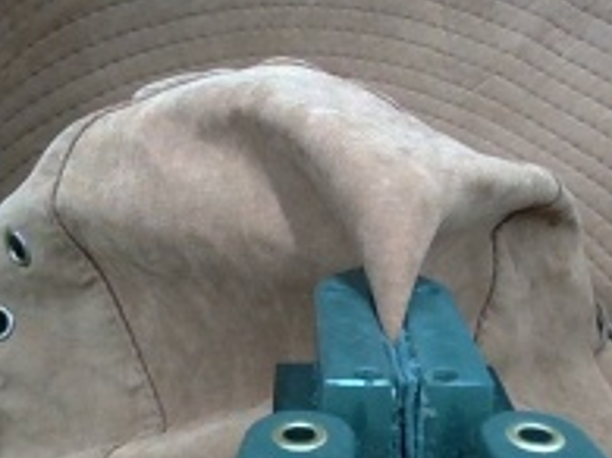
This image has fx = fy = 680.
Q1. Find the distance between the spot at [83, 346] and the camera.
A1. 16.6cm.

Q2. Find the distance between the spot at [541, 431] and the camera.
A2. 7.2cm.

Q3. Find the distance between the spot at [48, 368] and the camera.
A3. 16.5cm.

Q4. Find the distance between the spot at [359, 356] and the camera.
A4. 8.7cm.

